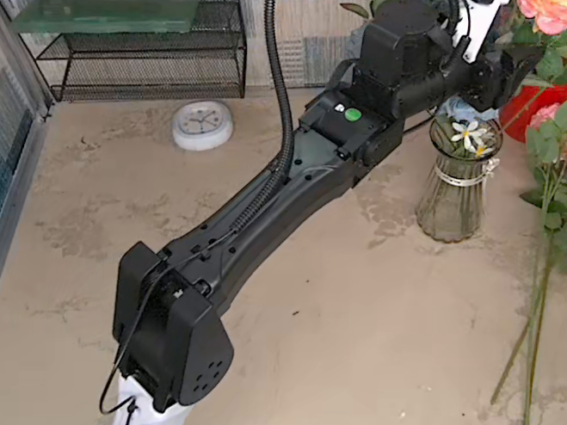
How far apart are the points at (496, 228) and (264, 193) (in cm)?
57.3
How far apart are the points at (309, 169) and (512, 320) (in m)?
0.51
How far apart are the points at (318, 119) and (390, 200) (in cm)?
48.6
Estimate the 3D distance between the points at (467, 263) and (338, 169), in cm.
49.0
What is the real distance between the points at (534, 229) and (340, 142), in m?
0.56
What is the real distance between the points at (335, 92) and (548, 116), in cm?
51.2
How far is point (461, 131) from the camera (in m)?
0.82
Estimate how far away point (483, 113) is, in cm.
69.3
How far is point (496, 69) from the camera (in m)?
0.66
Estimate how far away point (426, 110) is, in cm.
66.6
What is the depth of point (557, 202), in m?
1.00
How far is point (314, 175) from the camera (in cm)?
57.6
